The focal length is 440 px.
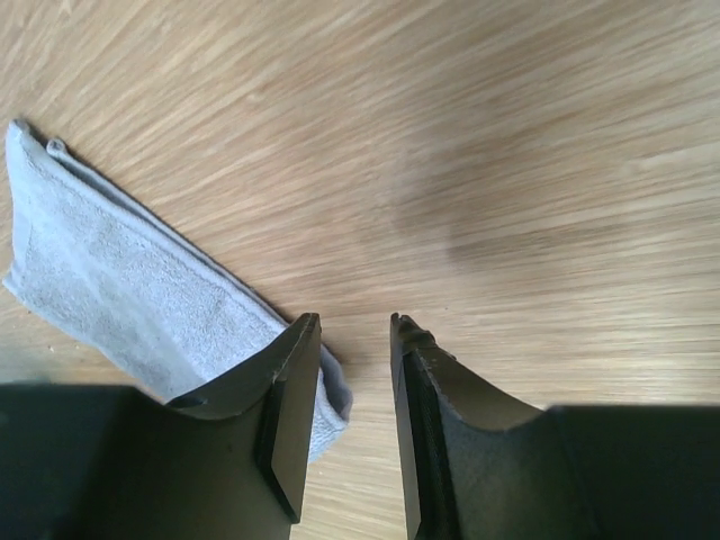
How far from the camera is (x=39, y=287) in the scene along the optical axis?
0.320m

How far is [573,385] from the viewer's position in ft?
0.532

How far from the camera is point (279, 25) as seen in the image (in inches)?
5.60

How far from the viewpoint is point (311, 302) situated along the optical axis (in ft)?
0.683

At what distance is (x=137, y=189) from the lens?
22.7 centimetres

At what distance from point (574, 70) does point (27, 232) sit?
33.0cm

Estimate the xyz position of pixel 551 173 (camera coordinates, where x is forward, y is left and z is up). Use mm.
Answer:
(127, -55, 28)

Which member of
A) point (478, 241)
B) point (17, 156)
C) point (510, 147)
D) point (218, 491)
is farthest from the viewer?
point (17, 156)

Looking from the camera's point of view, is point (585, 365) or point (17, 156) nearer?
point (585, 365)

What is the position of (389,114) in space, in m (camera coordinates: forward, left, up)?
(0.140, -0.009, 0.050)

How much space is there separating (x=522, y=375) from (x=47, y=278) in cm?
31.9

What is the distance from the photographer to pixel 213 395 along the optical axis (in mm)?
77

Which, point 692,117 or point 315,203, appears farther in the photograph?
point 315,203

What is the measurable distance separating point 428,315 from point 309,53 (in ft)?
0.345

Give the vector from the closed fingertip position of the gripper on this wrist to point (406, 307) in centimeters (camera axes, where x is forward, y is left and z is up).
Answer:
(3.2, -2.1, 0.2)

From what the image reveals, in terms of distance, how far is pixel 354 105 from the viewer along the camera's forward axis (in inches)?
5.69

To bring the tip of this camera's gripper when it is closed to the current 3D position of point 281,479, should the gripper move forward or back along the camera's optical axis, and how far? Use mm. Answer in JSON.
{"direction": "back", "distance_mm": 68}

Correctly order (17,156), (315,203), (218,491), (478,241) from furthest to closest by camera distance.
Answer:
1. (17,156)
2. (315,203)
3. (478,241)
4. (218,491)

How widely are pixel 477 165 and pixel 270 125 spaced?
7.9cm

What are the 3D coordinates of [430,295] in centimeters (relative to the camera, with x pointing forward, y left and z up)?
(17.2, -2.7, -1.0)

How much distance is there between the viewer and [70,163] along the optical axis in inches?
9.25

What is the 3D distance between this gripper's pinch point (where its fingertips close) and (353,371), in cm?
8.0

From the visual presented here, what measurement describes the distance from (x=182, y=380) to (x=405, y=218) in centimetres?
21.8

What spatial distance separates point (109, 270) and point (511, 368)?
23.9 cm

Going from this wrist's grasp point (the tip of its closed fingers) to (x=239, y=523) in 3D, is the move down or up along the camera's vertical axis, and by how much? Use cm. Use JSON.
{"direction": "down", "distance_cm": 2.0}

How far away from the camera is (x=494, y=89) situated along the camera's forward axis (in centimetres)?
12.2
